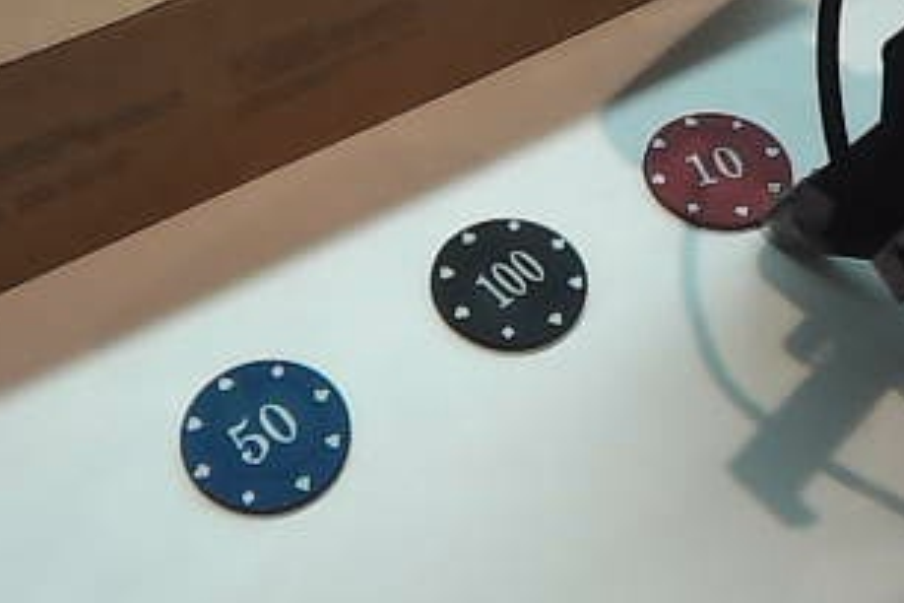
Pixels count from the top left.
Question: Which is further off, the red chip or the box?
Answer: red chip

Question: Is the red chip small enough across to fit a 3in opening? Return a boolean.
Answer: True

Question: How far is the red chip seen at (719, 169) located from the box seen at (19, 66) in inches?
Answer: 7

